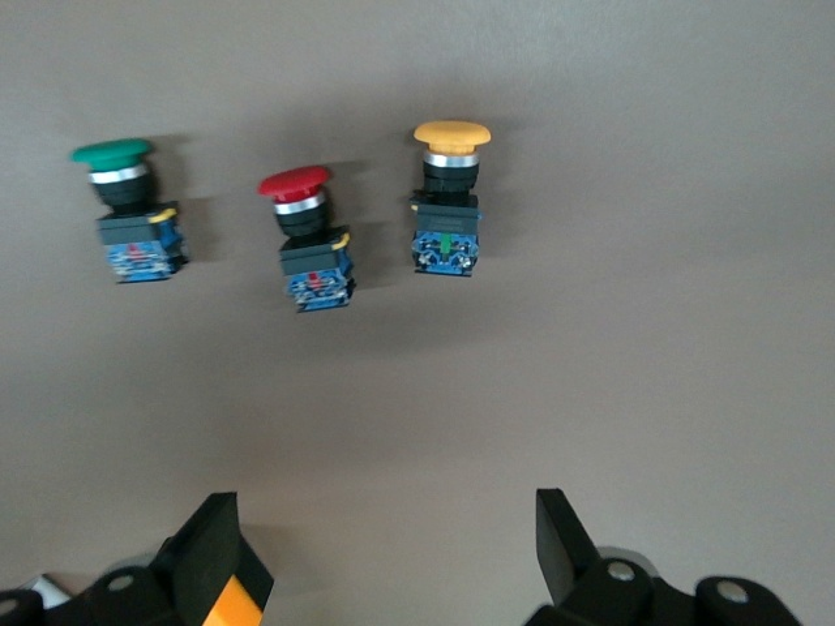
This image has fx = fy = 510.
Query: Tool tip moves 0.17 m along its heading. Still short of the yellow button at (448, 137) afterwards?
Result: no
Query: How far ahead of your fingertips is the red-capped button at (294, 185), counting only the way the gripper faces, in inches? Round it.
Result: around 5 in
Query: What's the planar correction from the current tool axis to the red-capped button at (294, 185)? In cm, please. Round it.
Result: 5 cm left / 12 cm up
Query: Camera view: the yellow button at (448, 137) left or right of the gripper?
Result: right
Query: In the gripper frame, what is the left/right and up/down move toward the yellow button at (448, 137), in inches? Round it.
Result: 1 in right / 5 in up
